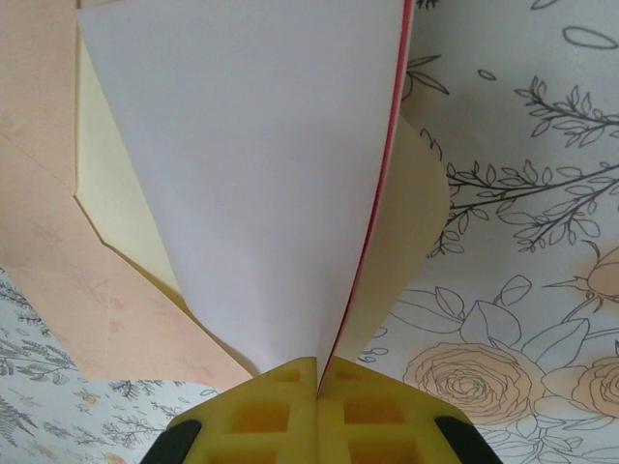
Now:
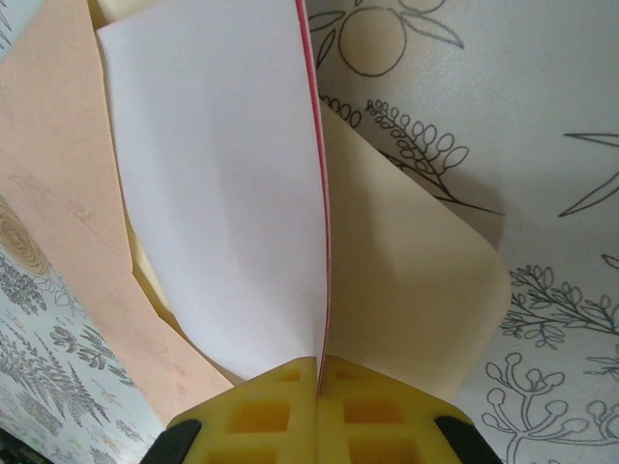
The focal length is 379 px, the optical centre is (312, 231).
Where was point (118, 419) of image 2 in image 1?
[43, 421]
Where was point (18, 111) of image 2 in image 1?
out of view
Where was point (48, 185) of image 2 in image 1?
out of view
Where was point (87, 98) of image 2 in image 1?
out of view
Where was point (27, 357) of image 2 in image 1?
out of view
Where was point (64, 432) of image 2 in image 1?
out of view
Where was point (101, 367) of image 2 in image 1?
[11, 372]
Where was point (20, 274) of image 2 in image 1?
out of view
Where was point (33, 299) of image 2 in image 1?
out of view
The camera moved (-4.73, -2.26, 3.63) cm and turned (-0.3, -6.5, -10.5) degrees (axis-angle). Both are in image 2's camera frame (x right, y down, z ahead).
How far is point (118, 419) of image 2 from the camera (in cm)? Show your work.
Same point in image 1: (43, 421)
Lens distortion: small
With the camera's turn undone = (43, 421) rotated by (0.3, 6.5, 10.5) degrees = (77, 360)
Parallax in y = 360 - 419 = -59 px
Pixels from centre = 360 - 231 = 129 px
Depth = (focal length * move down - pixels from centre * move ahead) / parallax = (379 * (-2.26) - 129 * 3.63) / (-59) = (-856.54 - 468.27) / (-59) = -1324.81 / (-59) = 22.5 cm
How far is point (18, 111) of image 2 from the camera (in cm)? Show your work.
Same point in image 1: out of view, so can't triangulate
Depth: about 11.6 cm
